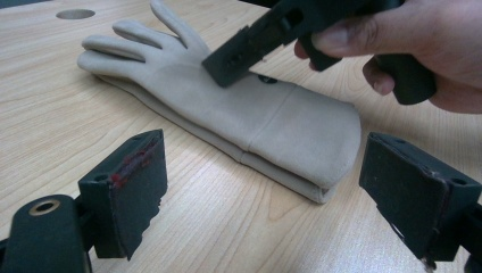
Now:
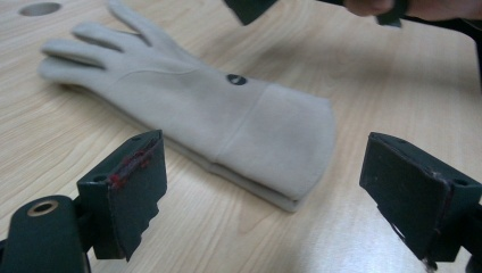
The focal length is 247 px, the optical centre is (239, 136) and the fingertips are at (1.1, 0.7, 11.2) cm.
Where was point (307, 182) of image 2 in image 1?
[337, 171]
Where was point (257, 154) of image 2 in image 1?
[287, 144]
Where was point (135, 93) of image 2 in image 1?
[171, 85]
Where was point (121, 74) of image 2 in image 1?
[159, 67]
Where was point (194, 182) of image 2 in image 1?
[224, 171]
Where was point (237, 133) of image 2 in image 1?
[268, 125]
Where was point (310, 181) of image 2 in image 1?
[341, 170]
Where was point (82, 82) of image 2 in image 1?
[121, 72]
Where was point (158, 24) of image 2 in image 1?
[194, 30]
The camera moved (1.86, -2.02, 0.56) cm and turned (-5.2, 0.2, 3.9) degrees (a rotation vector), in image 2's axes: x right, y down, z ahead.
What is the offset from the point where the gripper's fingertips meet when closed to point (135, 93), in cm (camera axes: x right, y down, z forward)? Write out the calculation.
Match in image 1: (171, 85)
Lens distortion: small
Without the rotation = (171, 85) rotated by (5.2, -0.2, -3.9) degrees = (164, 66)
Disparity in x = 164 - 135 = 29 px
Pixels from centre = 164 - 239 = -75 px
Depth = (focal length × move right - pixels from centre × move ahead) / disparity = (247 × 1.86 - (-75) × 0.56) / 29 = (459.42 - (-42)) / 29 = 501.42 / 29 = 17.3 cm
Right of the camera = (x - centre x) × depth / focal length = (135 - 239) × 17.3 / 247 = -7.3 cm
Down from the camera = (y - centre y) × depth / focal length = (93 - 136) × 17.3 / 247 = -3.0 cm
Offset = (right, down, depth) - fingertips = (-7.3, -3.0, 17.3) - (1.1, 0.7, 11.2) = (-8.4, -3.7, 6.1) cm
If I closed now, would that point be between the fingertips? no
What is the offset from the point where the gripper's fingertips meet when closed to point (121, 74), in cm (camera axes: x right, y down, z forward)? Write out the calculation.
Match in image 1: (159, 67)
Lens distortion: small
Without the rotation = (159, 67) rotated by (5.2, -0.2, -3.9) degrees = (150, 48)
Disparity in x = 150 - 121 = 29 px
Pixels from centre = 150 - 239 = -89 px
Depth = (focal length × move right - pixels from centre × move ahead) / disparity = (247 × 1.86 - (-89) × 0.56) / 29 = (459.42 - (-49.84)) / 29 = 509.26 / 29 = 17.6 cm
Right of the camera = (x - centre x) × depth / focal length = (121 - 239) × 17.6 / 247 = -8.4 cm
Down from the camera = (y - centre y) × depth / focal length = (74 - 136) × 17.6 / 247 = -4.4 cm
Offset = (right, down, depth) - fingertips = (-8.4, -4.4, 17.6) - (1.1, 0.7, 11.2) = (-9.5, -5.1, 6.4) cm
If I closed now, would that point be between the fingertips? no
